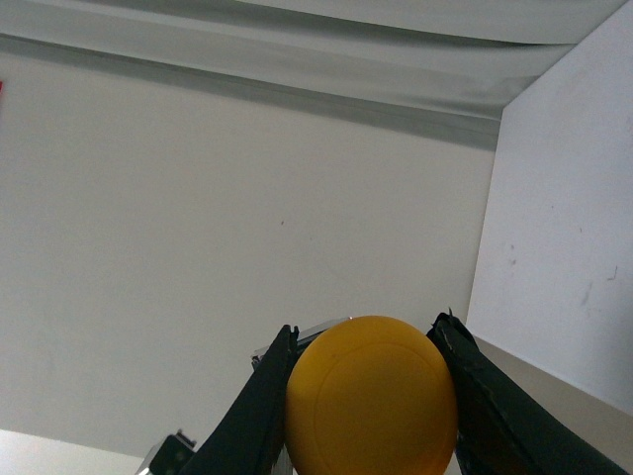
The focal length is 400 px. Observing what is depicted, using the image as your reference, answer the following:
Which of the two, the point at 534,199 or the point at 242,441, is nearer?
the point at 242,441

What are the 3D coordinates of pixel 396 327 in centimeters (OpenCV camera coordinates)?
(1.7, 1.8, 8.3)

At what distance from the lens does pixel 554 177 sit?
58.8 centimetres

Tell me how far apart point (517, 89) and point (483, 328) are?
0.45m

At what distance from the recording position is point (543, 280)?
56.7 cm

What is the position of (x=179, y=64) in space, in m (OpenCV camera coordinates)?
(-0.289, -0.373, 0.822)

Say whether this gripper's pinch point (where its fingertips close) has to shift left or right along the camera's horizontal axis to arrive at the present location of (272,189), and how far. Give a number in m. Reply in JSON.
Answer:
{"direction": "left", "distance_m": 0.104}

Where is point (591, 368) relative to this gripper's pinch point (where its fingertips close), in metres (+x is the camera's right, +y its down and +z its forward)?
(0.300, 0.119, 0.336)

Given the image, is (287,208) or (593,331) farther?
(287,208)

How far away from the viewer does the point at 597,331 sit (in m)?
0.44

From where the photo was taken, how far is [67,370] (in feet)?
2.80

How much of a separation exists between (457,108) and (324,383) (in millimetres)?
862

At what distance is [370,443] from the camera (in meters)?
0.07

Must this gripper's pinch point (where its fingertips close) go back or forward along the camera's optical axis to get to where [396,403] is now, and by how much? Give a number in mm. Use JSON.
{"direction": "back", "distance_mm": 25}

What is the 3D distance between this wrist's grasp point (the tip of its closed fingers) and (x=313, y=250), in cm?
74.3

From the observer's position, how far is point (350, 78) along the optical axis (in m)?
0.77

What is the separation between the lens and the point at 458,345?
0.281 ft

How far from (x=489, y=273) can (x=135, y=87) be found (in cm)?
83.3

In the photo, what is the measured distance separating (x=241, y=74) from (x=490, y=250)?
618mm

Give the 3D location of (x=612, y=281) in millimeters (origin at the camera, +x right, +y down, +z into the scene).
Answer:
(326, 43, 430)

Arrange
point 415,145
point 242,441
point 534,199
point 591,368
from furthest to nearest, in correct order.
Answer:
1. point 415,145
2. point 534,199
3. point 591,368
4. point 242,441

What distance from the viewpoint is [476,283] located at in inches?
31.85

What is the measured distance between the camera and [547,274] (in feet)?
1.83

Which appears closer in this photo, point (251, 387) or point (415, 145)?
point (251, 387)

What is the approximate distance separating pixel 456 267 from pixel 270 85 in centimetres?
55.8

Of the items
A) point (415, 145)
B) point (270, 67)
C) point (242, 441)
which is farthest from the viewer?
point (415, 145)

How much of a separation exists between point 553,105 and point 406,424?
27.81 inches
